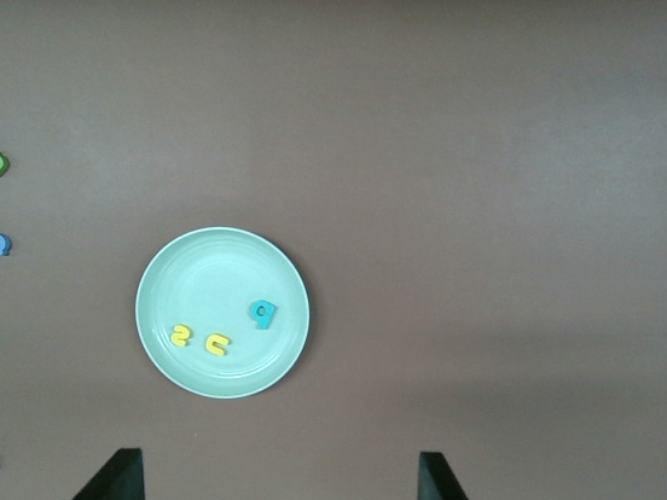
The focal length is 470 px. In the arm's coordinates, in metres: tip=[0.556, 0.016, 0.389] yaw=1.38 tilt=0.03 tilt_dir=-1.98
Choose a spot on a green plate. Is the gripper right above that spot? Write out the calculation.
Green plate: pixel (212, 272)
Where the gripper would land: (314, 306)
Offset right in the picture: about -0.118 m
Offset up in the picture: about 0.042 m
Picture right, in the arm's axes = (cos(yaw), sin(yaw)) = (cos(1.38), sin(1.38)) = (0.190, 0.982)
Picture up, in the arm's axes = (-sin(yaw), cos(yaw)) = (-0.982, 0.190)
Move = offset right * picture right + offset up * picture up = -0.118 * (0.190, 0.982) + 0.042 * (-0.982, 0.190) = (-0.064, -0.108) m
Target = tip + move = (0.556, 0.016) + (-0.064, -0.108) = (0.492, -0.092) m
Distance to move = sqrt((-0.064)^2 + (-0.108)^2) = 0.126 m
Lined up (within 0.02 m)? 0.126 >= 0.02, so no
